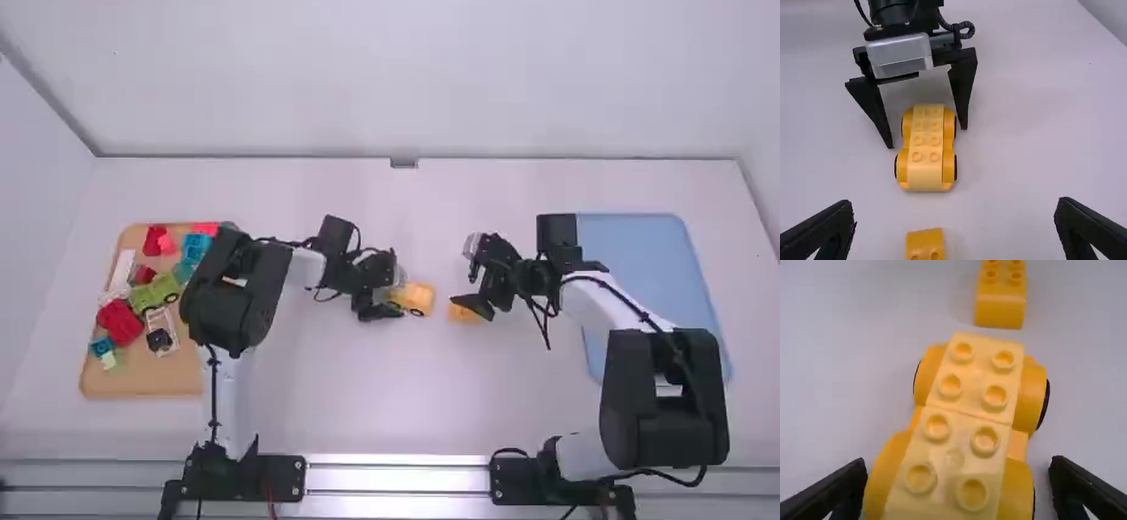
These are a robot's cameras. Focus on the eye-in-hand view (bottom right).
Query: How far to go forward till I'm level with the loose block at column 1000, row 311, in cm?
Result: Approx. 7.7 cm.
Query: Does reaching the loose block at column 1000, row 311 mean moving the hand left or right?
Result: My answer: right.
